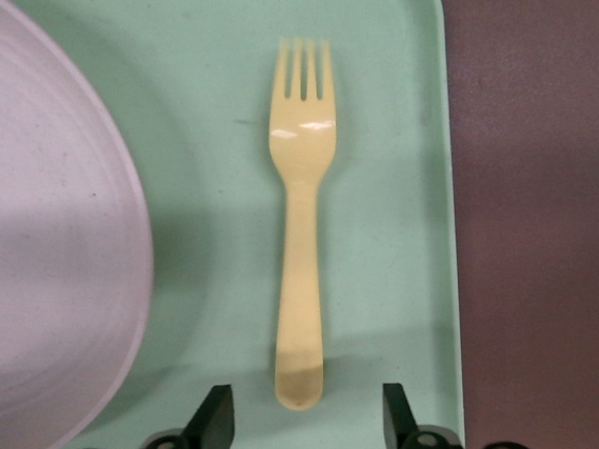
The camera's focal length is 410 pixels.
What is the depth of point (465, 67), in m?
0.16
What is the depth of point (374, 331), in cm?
18.3
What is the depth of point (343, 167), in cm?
16.8
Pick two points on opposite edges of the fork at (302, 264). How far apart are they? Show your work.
True size ≈ 15.4 cm
Endpoints: (302, 41), (302, 409)
Size in pixels = 409 - 41 = 368 px
